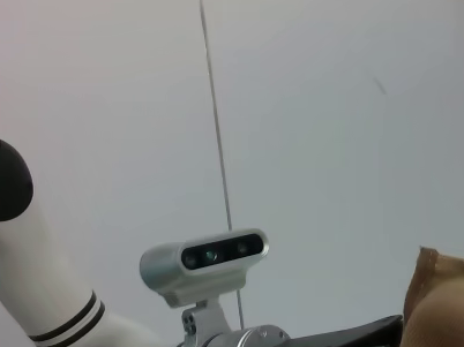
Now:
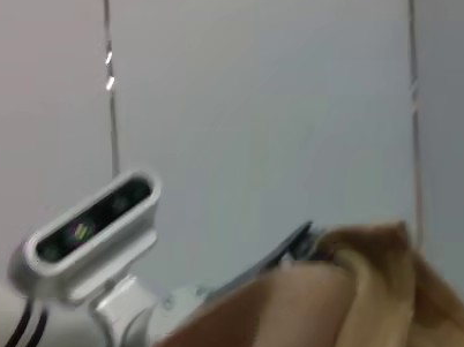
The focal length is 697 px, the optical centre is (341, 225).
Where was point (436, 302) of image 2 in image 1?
moved
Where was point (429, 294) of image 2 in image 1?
moved
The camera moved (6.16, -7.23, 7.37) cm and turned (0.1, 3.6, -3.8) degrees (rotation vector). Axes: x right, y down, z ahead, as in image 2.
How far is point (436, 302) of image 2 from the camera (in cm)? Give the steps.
Match in image 1: it moved, so can't triangulate
Estimated depth ≈ 25.6 cm
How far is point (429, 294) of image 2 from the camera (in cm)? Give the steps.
Match in image 1: it moved, so can't triangulate
Estimated depth ≈ 25.5 cm
